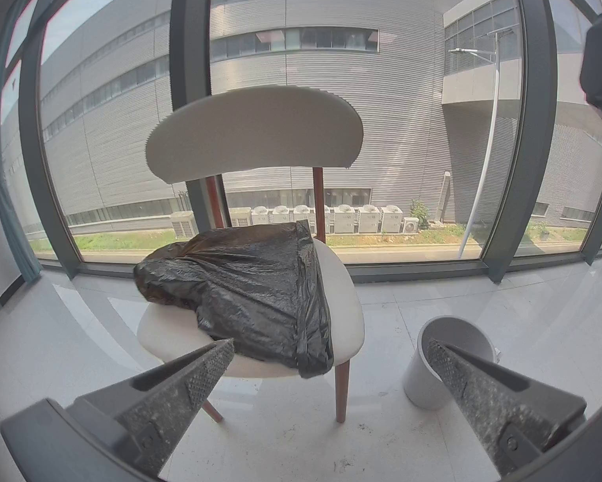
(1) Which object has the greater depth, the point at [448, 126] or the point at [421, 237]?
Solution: point at [421, 237]
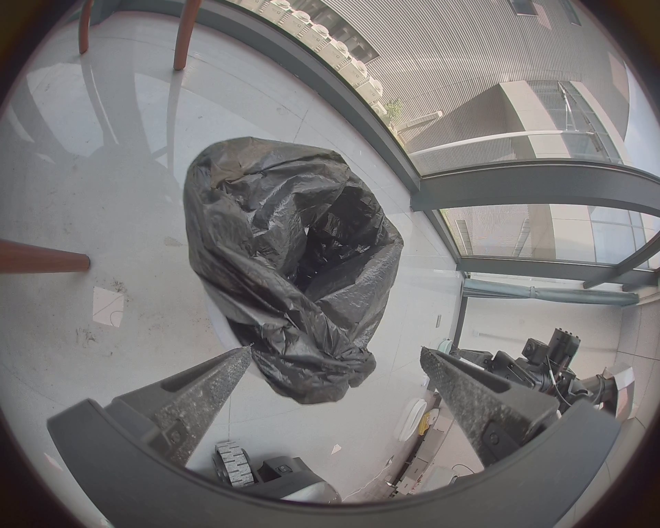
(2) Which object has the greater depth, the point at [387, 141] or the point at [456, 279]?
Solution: point at [456, 279]
